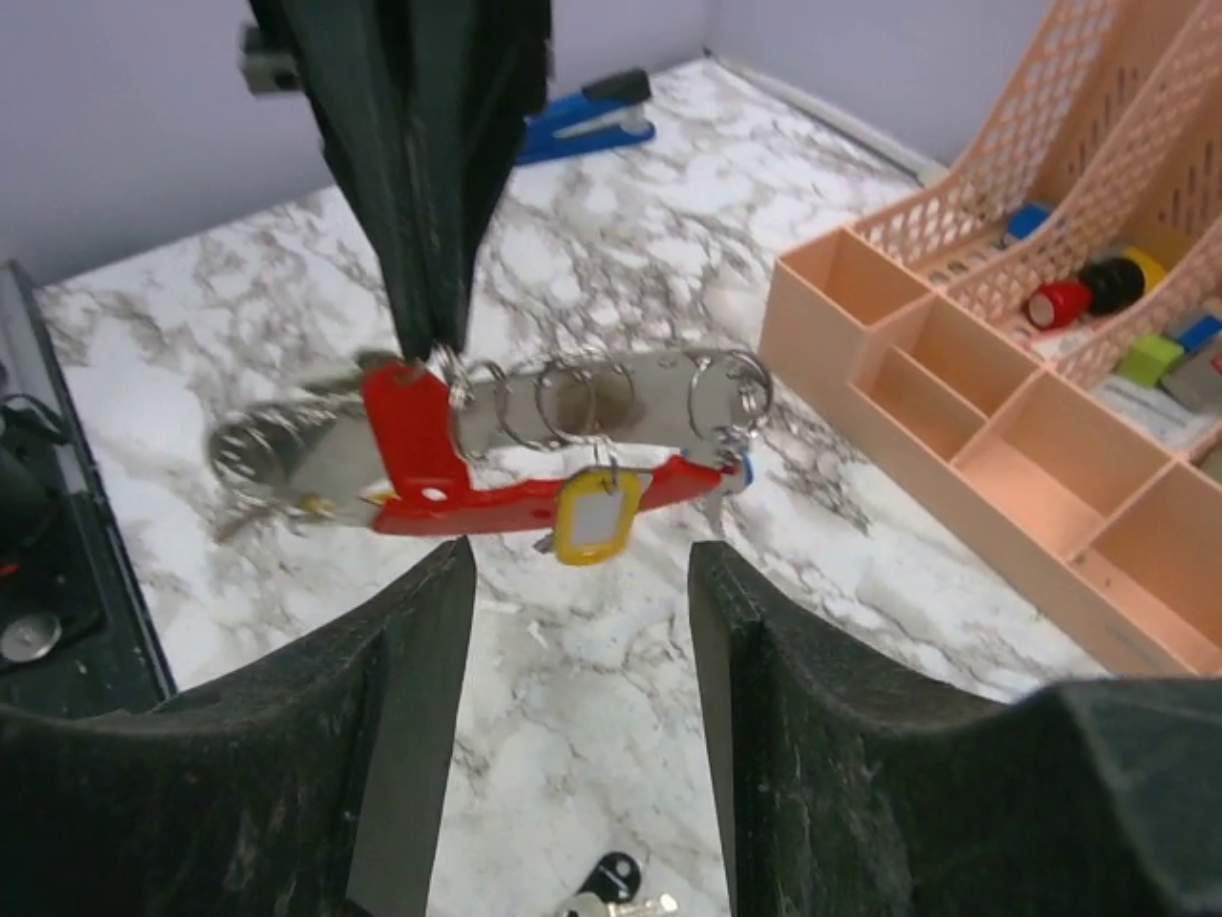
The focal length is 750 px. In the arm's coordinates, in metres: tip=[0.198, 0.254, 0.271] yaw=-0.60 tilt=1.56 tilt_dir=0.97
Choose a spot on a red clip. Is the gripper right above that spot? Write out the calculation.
Red clip: pixel (434, 501)
Where the gripper would land: (594, 850)
Error right in the picture ≈ -0.037 m
Error up in the picture ≈ 0.029 m
Picture right, in the arm's axes = (cos(yaw), sin(yaw)) = (cos(-0.60), sin(-0.60)) = (0.825, -0.565)
Picture up, in the arm's axes = (-sin(yaw), cos(yaw)) = (0.565, 0.825)
Move = error right · picture right + error up · picture up = -0.037 · (0.825, -0.565) + 0.029 · (0.565, 0.825) = (-0.014, 0.045) m
New position = tip + move = (0.198, 0.254) + (-0.014, 0.045) = (0.184, 0.299) m
Length of the move = √((-0.014)² + 0.045²) = 0.047 m
Lined up (within 0.02 m)? 0.047 ≥ 0.02, so no
